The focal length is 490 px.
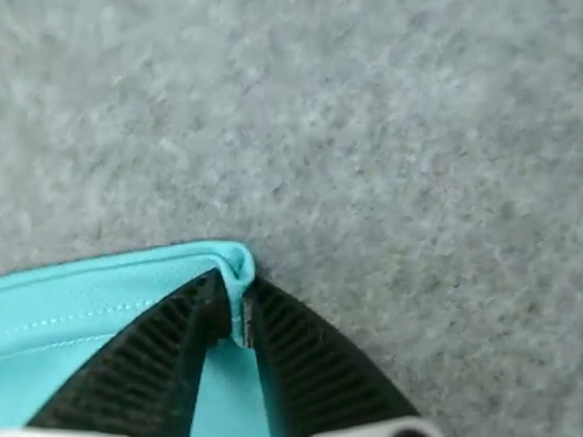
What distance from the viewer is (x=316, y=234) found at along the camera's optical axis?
0.469ft

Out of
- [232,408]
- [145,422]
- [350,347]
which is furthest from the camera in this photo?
[232,408]

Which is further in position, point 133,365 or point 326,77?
point 326,77

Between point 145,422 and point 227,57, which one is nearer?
point 145,422

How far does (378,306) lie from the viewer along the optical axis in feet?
0.465

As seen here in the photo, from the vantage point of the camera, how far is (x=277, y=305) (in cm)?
11.7

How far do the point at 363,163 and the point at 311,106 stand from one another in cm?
2.2

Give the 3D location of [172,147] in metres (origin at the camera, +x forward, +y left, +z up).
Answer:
(0.141, 0.035, 0.021)

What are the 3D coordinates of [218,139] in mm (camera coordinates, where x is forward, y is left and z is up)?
(140, 21, 23)

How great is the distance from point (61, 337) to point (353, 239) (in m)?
0.087

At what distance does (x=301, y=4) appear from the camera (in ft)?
0.443

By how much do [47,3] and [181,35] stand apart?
38 mm

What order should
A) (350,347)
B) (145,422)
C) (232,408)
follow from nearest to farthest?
(145,422)
(350,347)
(232,408)

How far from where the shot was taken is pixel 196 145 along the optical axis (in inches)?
5.54

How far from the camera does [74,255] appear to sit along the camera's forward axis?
0.144m

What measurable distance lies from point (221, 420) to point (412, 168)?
0.288ft

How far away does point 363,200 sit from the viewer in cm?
14.1

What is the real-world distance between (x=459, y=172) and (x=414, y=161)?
1.3cm

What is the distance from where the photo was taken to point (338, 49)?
0.446 feet

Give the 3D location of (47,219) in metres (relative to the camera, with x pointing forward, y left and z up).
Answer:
(0.143, 0.073, 0.000)

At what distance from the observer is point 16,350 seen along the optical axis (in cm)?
13.3

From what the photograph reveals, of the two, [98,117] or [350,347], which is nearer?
[350,347]

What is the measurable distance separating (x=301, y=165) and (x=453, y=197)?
0.043m
